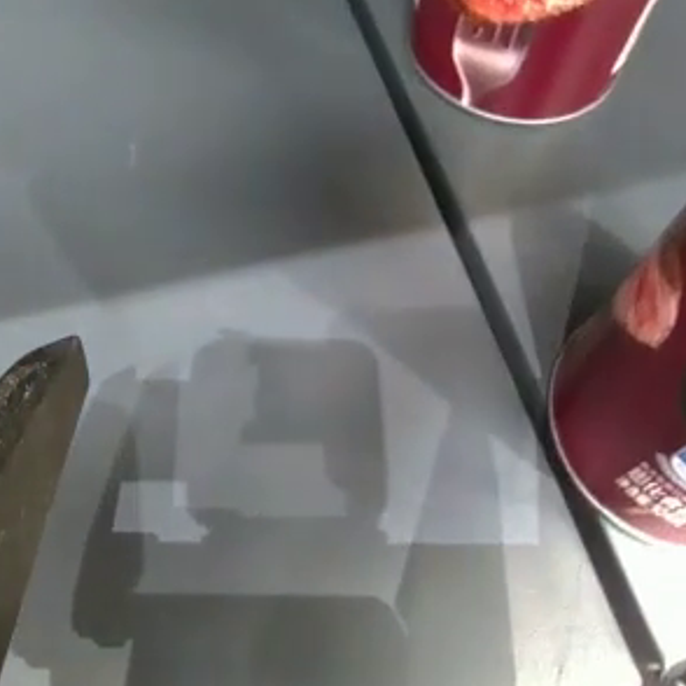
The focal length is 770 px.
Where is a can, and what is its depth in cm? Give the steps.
Pixel: (526, 71)
Edge pixels: (414, 54), (628, 54)
Apparent size = 628 - 414 = 214 px
True size ≈ 5.9 cm
Depth = focal length · true size / apparent size = 770 · 5.9 / 214 = 21.2 cm
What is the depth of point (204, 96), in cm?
21.7
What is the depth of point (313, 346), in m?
0.197
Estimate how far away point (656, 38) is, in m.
0.239
